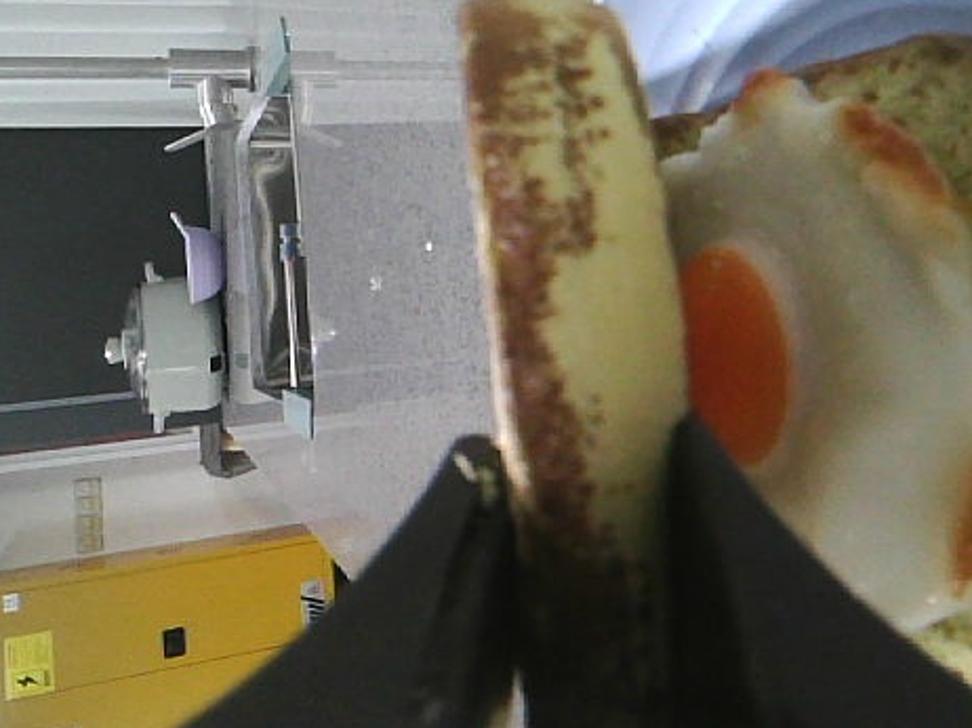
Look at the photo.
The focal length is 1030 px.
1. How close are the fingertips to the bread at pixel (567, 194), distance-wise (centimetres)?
about 3.9 cm
